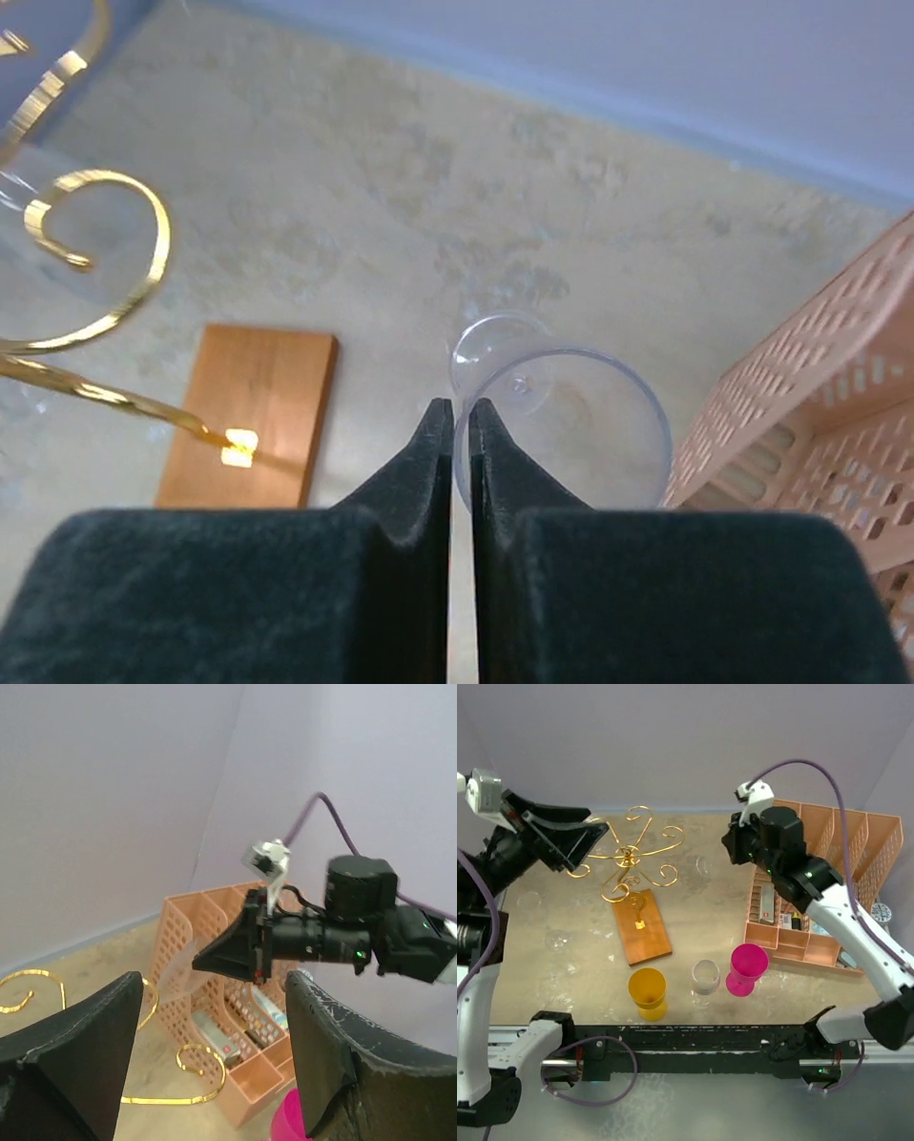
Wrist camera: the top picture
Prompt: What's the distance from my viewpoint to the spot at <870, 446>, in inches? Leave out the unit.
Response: 13.3

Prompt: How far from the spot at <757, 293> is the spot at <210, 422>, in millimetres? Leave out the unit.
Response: 479

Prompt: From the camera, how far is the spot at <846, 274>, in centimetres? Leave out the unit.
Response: 27.2

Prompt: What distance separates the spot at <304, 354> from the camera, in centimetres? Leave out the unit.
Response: 47.9

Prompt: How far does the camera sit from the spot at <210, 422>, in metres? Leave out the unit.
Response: 0.467

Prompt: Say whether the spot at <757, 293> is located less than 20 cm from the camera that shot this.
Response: No.

